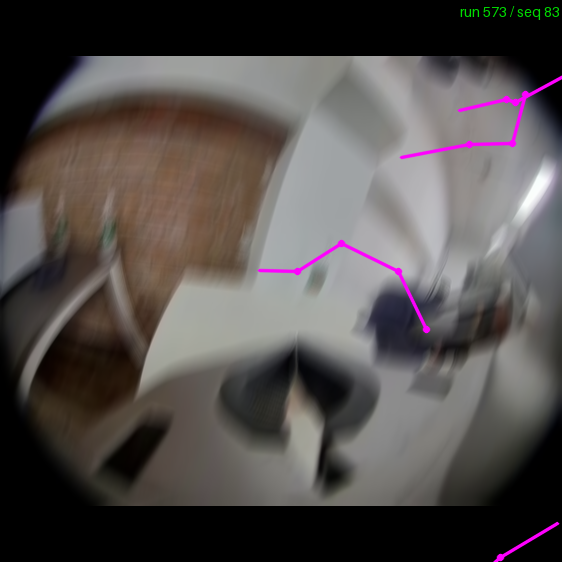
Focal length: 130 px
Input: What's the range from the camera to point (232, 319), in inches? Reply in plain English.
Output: That's 11.5 inches.
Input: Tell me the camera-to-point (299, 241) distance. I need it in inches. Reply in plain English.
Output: Depth: 19.2 inches.
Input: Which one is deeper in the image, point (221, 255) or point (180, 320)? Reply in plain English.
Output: Point (221, 255) sits farther back.
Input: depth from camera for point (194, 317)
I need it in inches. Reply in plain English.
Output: It's about 9.8 inches away.
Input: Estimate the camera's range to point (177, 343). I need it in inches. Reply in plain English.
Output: Looks like 7.1 inches.
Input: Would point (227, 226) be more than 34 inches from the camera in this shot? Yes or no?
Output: No
